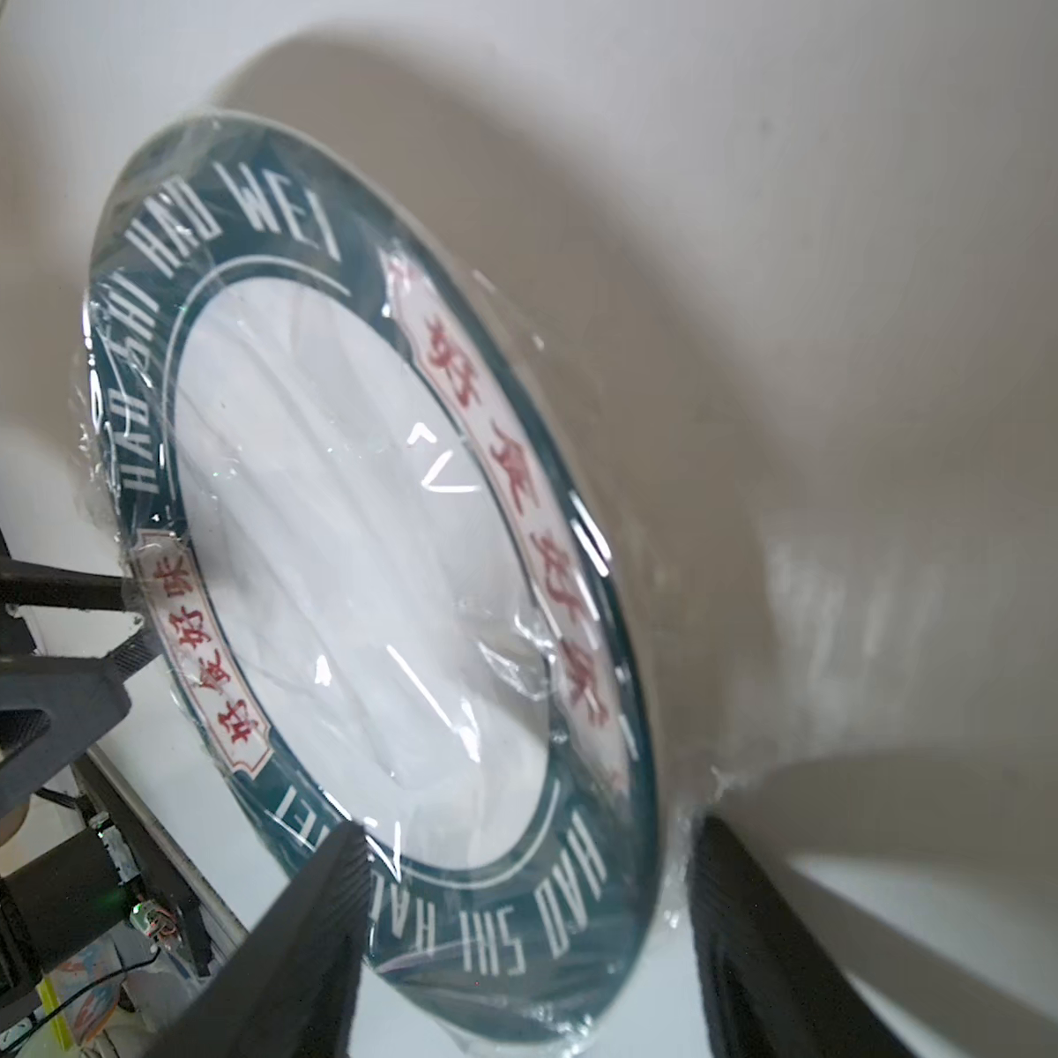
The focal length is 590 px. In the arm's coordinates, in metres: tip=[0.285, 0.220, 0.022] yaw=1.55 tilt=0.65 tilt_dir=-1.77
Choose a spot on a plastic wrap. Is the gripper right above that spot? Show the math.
Plastic wrap: at (364, 545)
Going straight down, the gripper lands at: (560, 809)
Offset right in the image ~ -0.048 m
Offset up in the image ~ 0.035 m
Image right, in the arm's axes = (cos(yaw), sin(yaw)) = (cos(1.55), sin(1.55)) = (0.021, 1.000)
Image up, in the arm's axes = (-sin(yaw), cos(yaw)) = (-1.000, 0.021)
Move = offset right * image right + offset up * image up = -0.048 * (0.021, 1.000) + 0.035 * (-1.000, 0.021) = (-0.036, -0.047) m
New position = tip + move = (0.285, 0.220) + (-0.036, -0.047) = (0.249, 0.173) m
Length of the move = sqrt((-0.036)**2 + (-0.047)**2) = 0.059 m
Lined up (within 0.02 m)? 0.059 >= 0.02, so no
